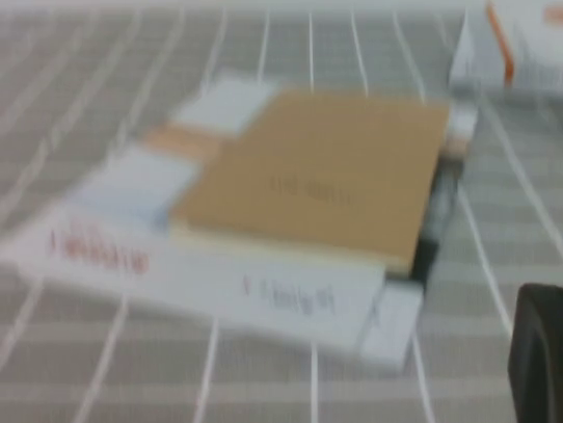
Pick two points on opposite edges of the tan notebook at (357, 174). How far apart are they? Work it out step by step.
Actual size ≈ 14.6 cm
Edges: (224, 145), (430, 190)
Size in pixels = √((430 - 224)² + (190 - 145)²) = 211 px
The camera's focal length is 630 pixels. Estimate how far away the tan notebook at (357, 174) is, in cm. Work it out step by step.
Depth = focal length · actual size / size in pixels = 630 · 14.6 / 211 = 43.6 cm
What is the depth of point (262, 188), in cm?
39.1
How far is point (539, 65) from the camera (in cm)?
55.9
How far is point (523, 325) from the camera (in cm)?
11.3
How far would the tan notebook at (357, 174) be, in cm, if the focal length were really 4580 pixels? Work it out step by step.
Depth = focal length · actual size / size in pixels = 4580 · 14.6 / 211 = 316.9 cm
